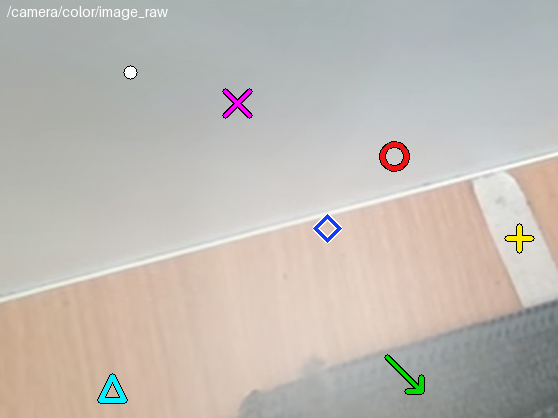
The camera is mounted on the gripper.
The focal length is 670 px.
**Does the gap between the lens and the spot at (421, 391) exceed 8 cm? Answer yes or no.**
Yes

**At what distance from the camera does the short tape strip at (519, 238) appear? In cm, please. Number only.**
15.2

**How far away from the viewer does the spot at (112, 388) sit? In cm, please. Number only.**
15.0

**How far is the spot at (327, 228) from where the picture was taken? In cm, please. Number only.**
15.9

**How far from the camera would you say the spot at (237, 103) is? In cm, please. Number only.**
11.7

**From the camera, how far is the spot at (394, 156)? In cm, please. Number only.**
14.5

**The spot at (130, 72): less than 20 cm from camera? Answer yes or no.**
Yes

